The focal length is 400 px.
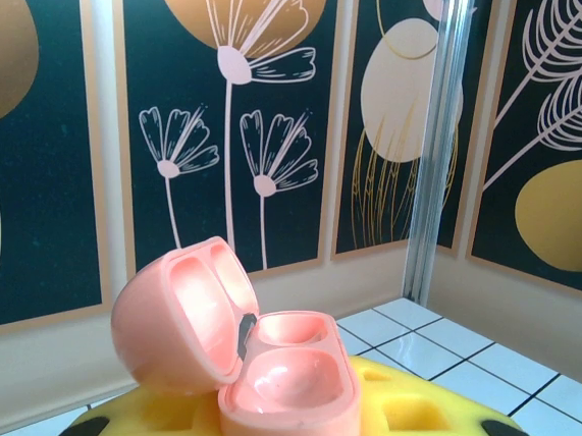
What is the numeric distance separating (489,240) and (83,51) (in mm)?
708

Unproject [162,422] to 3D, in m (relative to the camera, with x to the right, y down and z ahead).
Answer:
(-0.022, 0.034, 0.066)

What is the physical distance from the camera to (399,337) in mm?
674

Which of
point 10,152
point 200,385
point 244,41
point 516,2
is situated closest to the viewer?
point 200,385

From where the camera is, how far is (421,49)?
73.6 cm

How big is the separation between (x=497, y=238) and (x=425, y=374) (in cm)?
30.8

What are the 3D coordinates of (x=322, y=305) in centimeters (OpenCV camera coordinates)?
(5.8, 16.0, 73.7)

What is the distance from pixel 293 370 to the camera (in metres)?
0.070

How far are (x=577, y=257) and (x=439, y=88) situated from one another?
382 millimetres

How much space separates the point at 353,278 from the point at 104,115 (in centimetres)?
51.5

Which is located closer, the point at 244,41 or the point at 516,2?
the point at 244,41

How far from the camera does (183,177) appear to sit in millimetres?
523

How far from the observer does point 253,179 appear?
1.925ft

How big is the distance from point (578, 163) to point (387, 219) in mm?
321

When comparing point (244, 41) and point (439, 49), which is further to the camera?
point (439, 49)

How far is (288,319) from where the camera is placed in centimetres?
9.5

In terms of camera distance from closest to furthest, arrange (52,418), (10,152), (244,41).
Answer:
(10,152) < (52,418) < (244,41)

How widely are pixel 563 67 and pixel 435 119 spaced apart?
0.717 feet

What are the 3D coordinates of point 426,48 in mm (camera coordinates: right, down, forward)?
(249, -311, 743)

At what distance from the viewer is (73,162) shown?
0.443 meters

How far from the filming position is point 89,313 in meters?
0.490

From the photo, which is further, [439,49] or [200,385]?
[439,49]

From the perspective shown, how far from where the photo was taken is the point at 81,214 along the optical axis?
45.9 cm
